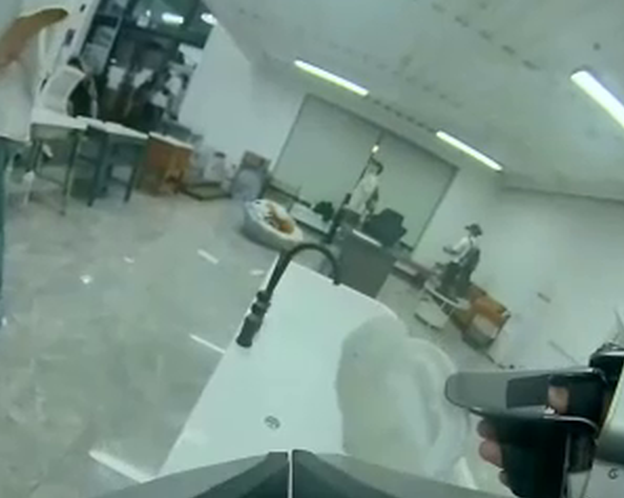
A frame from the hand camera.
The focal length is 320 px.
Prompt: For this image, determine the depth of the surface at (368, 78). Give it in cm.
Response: 484 centimetres.

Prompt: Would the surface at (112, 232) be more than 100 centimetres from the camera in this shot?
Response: Yes.

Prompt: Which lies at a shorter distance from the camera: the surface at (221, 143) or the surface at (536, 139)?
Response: The surface at (536, 139).

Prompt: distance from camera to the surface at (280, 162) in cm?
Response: 551 centimetres.

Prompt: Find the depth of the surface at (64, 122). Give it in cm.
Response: 198 centimetres.

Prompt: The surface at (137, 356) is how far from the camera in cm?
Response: 129 centimetres.

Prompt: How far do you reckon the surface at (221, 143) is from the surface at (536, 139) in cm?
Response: 486 centimetres.

